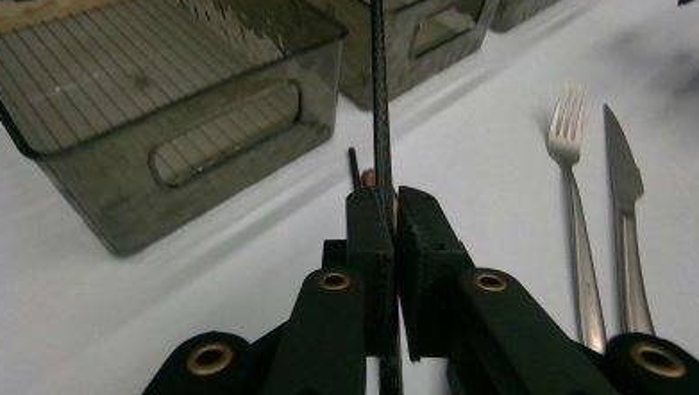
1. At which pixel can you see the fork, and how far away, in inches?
572,195, 9.8 in
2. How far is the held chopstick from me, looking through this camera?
The camera is 5.0 in from the held chopstick.
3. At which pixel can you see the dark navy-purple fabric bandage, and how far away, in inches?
This photo doesn't show any dark navy-purple fabric bandage.
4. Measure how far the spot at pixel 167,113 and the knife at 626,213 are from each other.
Roughly 10.6 in in a straight line.
